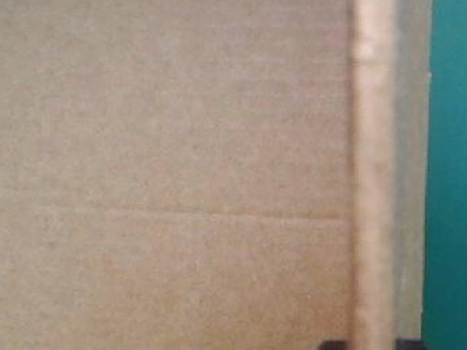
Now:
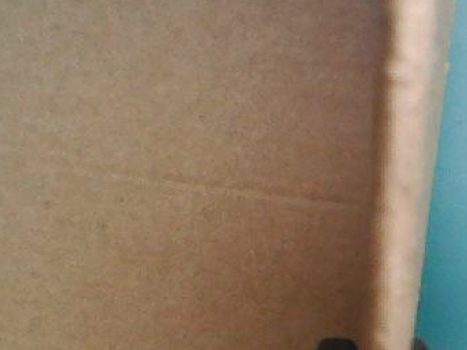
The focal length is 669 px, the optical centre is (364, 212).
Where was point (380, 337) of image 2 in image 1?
moved
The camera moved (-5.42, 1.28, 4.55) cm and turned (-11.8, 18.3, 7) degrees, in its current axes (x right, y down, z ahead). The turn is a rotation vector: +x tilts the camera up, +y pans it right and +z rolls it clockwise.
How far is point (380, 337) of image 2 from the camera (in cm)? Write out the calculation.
Match in image 1: it moved, so can't triangulate
Depth by eye ≈ 8.8 cm
